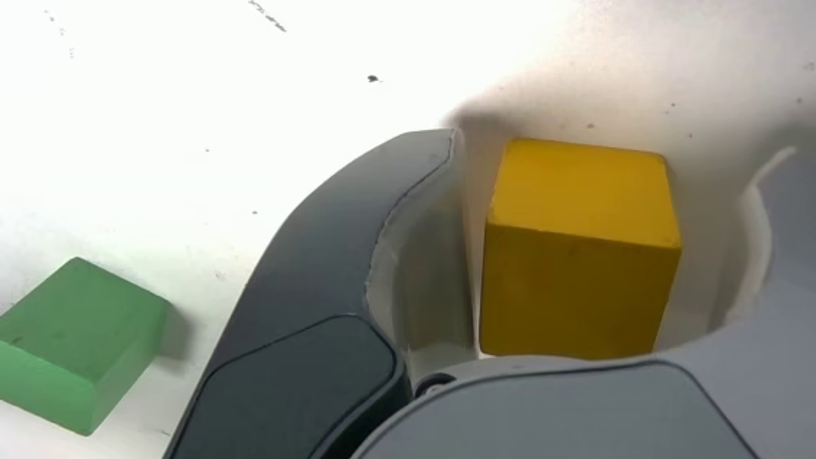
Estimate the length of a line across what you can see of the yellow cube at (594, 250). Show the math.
Real size ≈ 3.9 cm
Edge pixels: (485, 245), (680, 254)
Apparent size = sqrt((680 - 485)^2 + (254 - 245)^2) = 195 px
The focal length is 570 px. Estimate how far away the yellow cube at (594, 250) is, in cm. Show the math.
Depth = focal length * real size / apparent size = 570 * 3.9 / 195 = 11.4 cm
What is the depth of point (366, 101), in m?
0.155
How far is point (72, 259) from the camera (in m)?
0.216
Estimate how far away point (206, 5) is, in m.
0.149
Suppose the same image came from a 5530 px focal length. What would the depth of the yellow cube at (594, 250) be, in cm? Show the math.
Depth = focal length * real size / apparent size = 5530 * 3.9 / 195 = 110.6 cm
